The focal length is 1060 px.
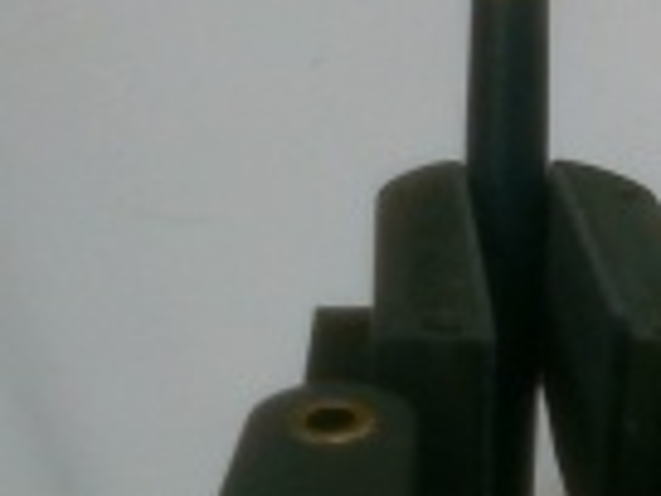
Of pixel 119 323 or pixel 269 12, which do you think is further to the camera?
pixel 269 12

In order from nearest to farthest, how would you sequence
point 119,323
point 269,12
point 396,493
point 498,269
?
point 396,493
point 498,269
point 119,323
point 269,12

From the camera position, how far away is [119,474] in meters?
0.279

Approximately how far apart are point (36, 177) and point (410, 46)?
5.73 inches

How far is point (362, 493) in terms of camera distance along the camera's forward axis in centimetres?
6.2

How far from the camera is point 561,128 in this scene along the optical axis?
0.369 meters

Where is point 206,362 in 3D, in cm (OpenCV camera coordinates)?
(-3.4, 3.2, 30.2)

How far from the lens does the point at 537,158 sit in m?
0.090

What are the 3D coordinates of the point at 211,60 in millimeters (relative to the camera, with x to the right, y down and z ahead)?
(-44, -70, 396)

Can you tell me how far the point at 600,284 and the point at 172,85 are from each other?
1.063ft

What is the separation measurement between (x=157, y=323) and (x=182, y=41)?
13.6 cm

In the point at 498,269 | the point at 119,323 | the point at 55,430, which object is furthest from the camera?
the point at 119,323

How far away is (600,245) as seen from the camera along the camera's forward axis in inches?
3.23

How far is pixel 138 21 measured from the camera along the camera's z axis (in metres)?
0.412

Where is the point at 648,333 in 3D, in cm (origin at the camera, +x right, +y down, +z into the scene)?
(2.2, 0.6, 7.1)

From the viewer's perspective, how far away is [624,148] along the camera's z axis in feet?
1.185

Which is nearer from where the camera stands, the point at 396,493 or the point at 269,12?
the point at 396,493

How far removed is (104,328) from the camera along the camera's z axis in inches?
12.23

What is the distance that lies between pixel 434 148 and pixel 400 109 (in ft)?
0.074

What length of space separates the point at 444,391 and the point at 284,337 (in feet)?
0.774

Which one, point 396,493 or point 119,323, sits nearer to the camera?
point 396,493

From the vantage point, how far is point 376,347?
7.4 cm
